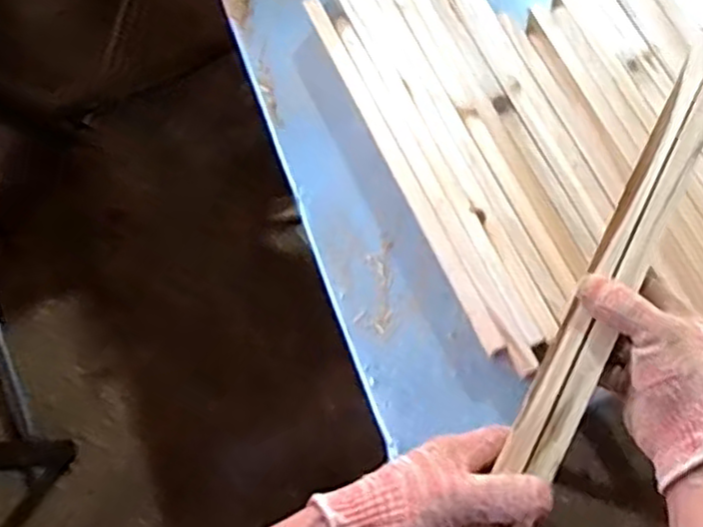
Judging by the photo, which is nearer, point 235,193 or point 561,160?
point 561,160

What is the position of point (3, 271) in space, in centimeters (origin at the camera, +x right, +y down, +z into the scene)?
(-67.0, 1.4, 155.4)

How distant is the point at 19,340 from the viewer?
1.518m

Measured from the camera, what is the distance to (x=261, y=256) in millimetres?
1444

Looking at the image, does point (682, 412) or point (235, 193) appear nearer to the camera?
point (682, 412)

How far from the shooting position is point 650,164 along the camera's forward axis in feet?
1.594

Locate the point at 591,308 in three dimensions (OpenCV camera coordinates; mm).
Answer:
(164, 31, 454)

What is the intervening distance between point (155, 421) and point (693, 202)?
3.668ft

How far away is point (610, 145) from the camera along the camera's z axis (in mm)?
705

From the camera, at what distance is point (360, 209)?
79.1cm

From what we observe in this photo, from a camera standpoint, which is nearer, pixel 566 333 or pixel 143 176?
pixel 566 333

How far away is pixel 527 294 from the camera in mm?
693

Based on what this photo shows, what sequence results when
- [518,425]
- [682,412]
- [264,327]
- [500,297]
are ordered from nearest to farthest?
[682,412] → [518,425] → [500,297] → [264,327]

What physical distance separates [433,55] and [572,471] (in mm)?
829

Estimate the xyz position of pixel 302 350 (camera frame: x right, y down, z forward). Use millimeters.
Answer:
(-83, 167, 1398)

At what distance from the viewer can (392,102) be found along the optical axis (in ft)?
2.509

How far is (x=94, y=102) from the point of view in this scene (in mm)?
1523

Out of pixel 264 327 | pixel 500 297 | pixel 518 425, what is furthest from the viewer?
pixel 264 327

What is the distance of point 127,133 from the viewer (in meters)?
1.544

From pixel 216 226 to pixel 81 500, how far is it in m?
0.584

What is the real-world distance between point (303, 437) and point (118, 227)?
58.7 centimetres

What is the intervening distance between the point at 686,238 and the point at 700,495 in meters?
0.346

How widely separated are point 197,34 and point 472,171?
92.9cm
